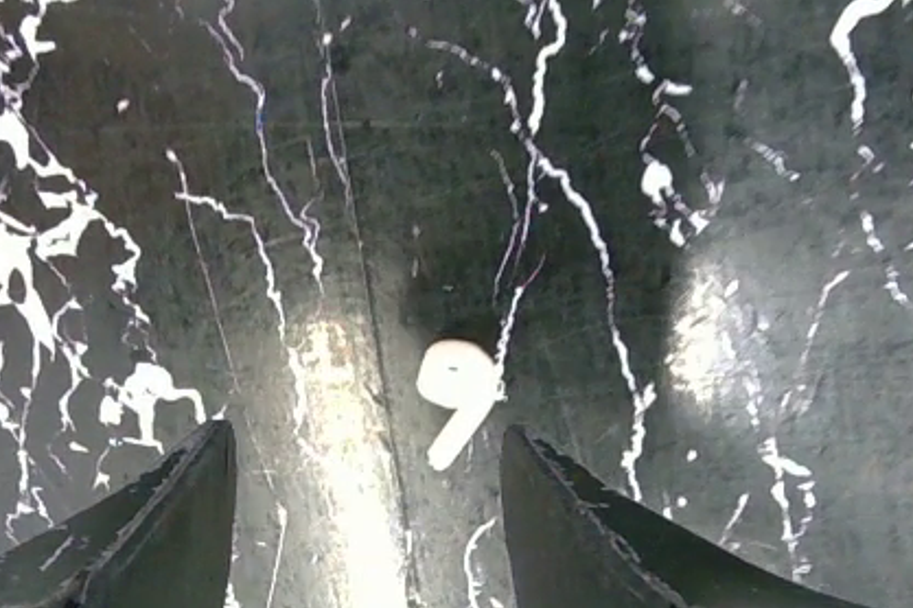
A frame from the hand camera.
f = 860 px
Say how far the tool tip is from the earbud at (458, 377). 52mm.
